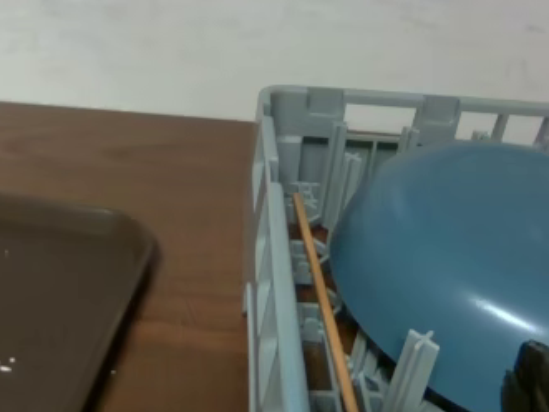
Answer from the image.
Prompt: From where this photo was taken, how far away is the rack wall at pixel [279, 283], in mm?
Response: Around 228 mm

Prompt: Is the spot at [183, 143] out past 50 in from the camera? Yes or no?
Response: No

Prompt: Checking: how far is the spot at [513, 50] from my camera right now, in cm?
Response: Around 57.4 cm

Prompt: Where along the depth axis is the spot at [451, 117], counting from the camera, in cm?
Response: Around 45.3 cm

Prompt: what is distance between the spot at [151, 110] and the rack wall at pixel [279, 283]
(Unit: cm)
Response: Around 43.1 cm

